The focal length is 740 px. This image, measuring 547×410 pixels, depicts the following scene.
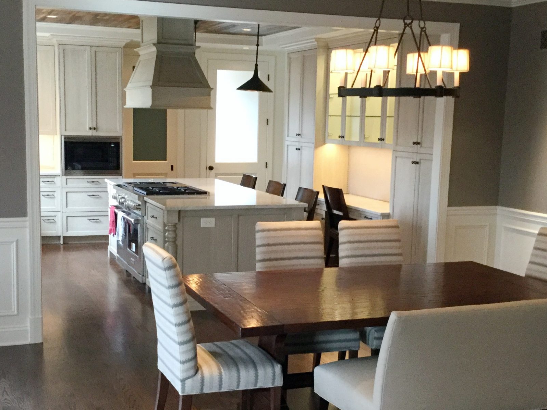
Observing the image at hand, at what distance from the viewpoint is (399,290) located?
12.1 ft

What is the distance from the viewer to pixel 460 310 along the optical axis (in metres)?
2.80

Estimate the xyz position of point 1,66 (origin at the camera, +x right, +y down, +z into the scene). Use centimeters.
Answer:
(-174, -89, 470)

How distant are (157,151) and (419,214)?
428cm

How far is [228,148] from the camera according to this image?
32.6ft

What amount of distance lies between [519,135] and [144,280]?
3398 mm

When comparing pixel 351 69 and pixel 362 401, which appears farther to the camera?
pixel 351 69

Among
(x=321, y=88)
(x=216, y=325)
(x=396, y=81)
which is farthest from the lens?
(x=321, y=88)

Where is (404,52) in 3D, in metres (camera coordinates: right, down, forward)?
(1.16, -1.35, 6.61)

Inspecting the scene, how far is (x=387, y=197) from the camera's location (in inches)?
311

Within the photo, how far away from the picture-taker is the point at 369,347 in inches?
174

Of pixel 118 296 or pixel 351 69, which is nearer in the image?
pixel 351 69

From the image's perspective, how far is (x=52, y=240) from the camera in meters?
8.80

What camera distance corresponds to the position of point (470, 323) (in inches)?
111

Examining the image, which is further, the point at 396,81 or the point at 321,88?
the point at 321,88

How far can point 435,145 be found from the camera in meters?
6.06

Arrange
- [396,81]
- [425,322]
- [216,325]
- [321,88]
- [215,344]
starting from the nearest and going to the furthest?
[425,322] < [215,344] < [216,325] < [396,81] < [321,88]

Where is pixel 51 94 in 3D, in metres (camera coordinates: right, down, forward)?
(-2.60, -1.29, 8.59)

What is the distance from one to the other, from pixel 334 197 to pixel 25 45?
10.9 ft

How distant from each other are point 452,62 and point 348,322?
135 centimetres

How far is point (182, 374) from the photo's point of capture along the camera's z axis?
3143mm

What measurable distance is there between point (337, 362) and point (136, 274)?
374 cm

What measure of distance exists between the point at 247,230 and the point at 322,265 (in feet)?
5.52
